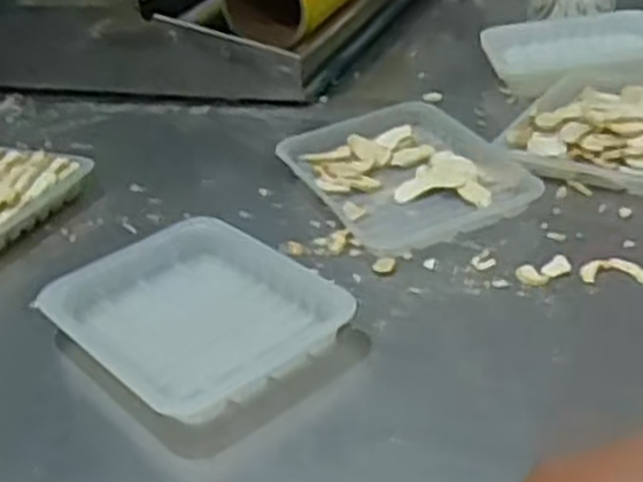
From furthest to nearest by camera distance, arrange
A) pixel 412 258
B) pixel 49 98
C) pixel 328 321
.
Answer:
pixel 49 98
pixel 412 258
pixel 328 321

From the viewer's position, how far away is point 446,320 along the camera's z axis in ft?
1.72

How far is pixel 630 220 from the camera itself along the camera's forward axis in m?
0.58

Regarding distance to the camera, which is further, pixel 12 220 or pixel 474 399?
pixel 12 220

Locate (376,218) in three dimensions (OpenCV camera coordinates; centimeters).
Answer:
(3.8, -1.5, 62.1)

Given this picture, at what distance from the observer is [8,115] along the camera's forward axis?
920 millimetres

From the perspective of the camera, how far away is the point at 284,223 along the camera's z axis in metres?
0.65

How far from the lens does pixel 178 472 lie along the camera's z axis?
0.44 metres

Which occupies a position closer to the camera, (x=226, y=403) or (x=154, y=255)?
(x=226, y=403)

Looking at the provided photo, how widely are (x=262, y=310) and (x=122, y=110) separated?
16.01 inches

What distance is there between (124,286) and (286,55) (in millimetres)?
324

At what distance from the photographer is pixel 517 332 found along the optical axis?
0.50m

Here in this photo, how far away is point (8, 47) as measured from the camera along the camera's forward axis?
3.138ft

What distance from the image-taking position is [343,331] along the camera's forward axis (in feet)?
1.66

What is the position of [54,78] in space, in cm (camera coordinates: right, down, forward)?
(-27.9, -17.1, 97.6)

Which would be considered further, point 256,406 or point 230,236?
point 230,236

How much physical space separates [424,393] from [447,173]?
0.747ft

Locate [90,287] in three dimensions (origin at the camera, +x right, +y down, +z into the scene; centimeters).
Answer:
(-14.1, 2.9, 56.8)

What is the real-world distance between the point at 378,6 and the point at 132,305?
572 millimetres

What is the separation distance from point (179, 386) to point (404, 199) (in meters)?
0.23

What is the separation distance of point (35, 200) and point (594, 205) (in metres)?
0.40

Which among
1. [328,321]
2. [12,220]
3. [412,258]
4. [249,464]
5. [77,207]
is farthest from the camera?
[77,207]

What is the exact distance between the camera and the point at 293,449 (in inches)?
17.43
